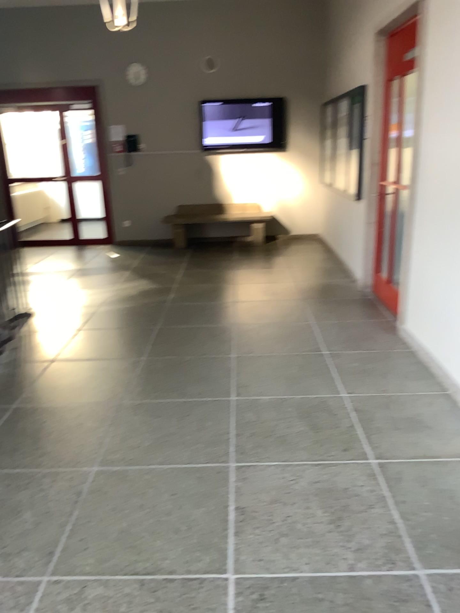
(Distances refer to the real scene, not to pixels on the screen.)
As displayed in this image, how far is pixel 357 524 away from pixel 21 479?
158 cm

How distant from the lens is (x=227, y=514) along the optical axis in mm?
2162

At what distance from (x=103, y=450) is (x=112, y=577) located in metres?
0.85

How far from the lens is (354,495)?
7.37 feet

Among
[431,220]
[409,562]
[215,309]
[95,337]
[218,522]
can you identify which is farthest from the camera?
[215,309]

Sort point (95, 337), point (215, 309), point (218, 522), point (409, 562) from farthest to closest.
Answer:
point (215, 309)
point (95, 337)
point (218, 522)
point (409, 562)

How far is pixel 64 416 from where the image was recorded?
3.01m

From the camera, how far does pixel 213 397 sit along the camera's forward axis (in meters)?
3.17

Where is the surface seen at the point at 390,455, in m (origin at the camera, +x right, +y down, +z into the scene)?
(0.79, 0.75, 2.52)

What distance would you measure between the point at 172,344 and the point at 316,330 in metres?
1.19

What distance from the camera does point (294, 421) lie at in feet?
9.39

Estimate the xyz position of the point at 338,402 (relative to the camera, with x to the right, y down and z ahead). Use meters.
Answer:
(0.64, 0.59, 3.05)

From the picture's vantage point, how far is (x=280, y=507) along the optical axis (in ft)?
7.19

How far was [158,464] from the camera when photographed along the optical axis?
8.28 feet

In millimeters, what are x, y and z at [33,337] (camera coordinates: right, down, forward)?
(-1664, 278, 4277)

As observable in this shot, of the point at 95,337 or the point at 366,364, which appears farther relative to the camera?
the point at 95,337

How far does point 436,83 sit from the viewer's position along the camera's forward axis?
3.27 meters

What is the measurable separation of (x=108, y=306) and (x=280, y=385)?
232cm

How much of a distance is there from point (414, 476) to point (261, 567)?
89 cm

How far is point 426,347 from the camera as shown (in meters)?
3.54

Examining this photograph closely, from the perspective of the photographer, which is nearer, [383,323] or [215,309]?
[383,323]

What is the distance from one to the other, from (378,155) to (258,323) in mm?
1977

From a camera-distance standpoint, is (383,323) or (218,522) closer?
(218,522)
